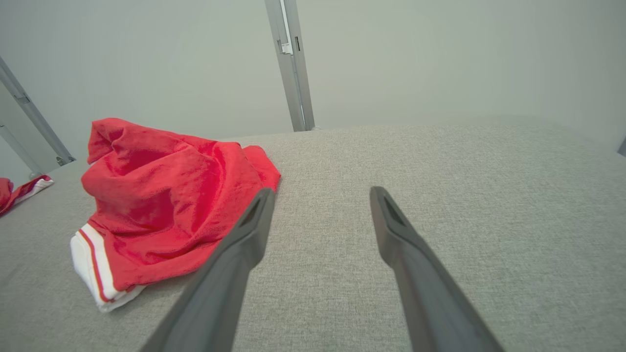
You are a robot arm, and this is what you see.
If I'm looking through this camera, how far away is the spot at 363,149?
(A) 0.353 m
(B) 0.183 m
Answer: A
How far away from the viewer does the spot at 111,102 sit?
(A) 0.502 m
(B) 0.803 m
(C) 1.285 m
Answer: B
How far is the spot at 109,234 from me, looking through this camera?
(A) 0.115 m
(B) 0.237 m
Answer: B
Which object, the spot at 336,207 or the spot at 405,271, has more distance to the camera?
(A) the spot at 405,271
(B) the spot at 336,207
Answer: B
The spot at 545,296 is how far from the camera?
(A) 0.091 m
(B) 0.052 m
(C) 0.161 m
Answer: C
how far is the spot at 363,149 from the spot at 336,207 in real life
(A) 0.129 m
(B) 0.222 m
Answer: A
